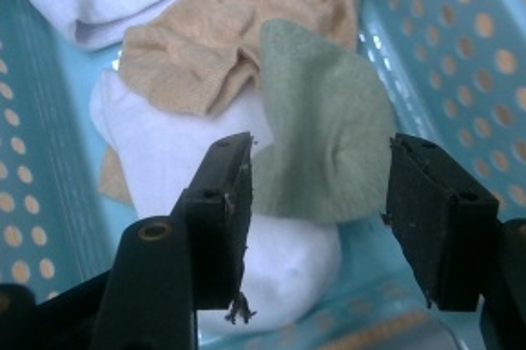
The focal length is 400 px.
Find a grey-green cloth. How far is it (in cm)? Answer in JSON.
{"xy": [321, 171], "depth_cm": 16.2}
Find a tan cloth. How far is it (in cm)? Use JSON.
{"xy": [191, 53], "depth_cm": 19.3}
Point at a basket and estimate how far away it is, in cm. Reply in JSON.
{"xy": [6, 218], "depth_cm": 16.1}
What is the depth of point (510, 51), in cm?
13.1
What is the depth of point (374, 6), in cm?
21.2
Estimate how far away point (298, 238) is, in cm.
17.0
